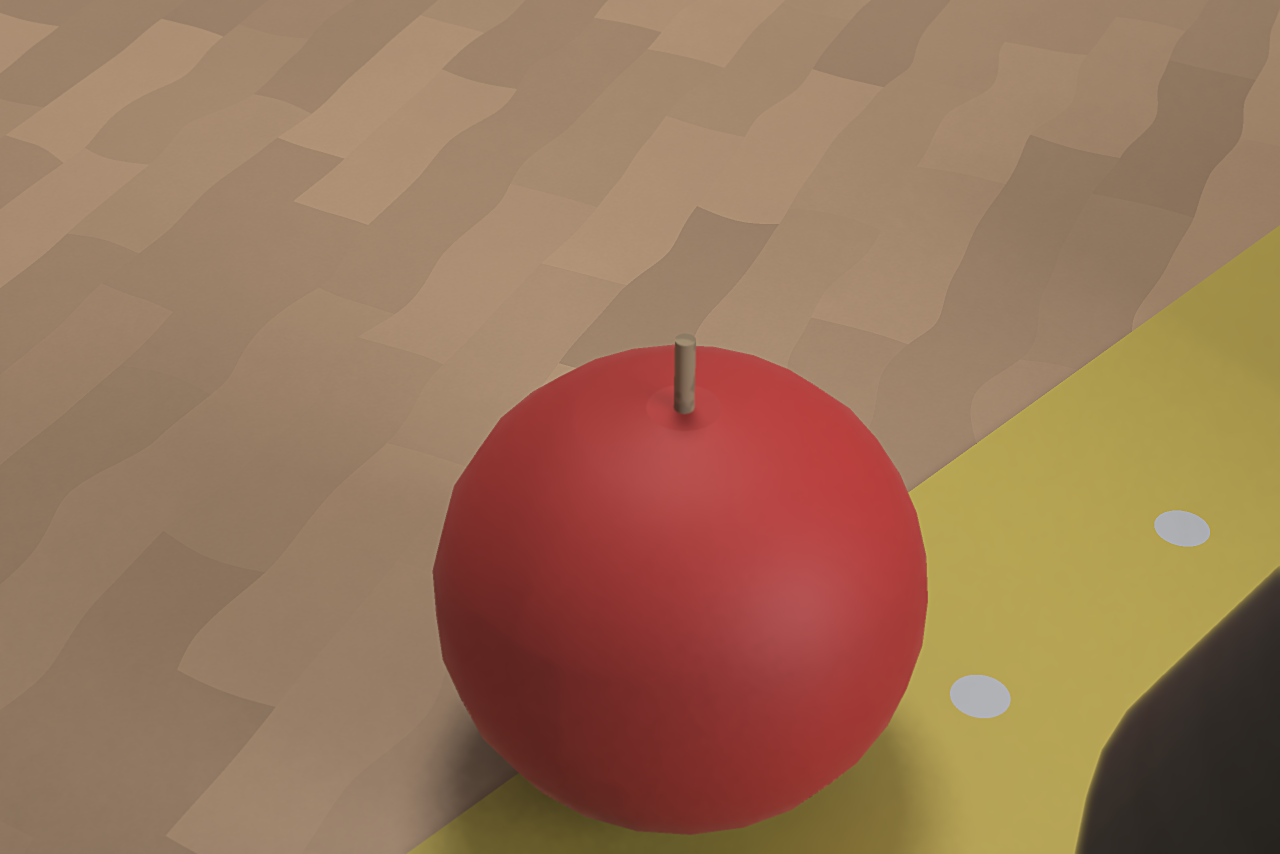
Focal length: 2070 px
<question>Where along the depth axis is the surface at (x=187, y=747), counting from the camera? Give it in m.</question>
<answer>Roughly 0.287 m</answer>
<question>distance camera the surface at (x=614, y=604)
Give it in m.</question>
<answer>Roughly 0.239 m</answer>
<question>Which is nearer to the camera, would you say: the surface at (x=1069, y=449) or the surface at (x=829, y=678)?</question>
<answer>The surface at (x=829, y=678)</answer>
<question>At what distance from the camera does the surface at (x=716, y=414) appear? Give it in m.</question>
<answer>Roughly 0.250 m</answer>
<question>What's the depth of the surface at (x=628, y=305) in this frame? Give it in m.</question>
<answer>Roughly 0.371 m</answer>
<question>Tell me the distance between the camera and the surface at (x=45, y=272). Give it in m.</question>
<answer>Roughly 0.378 m</answer>
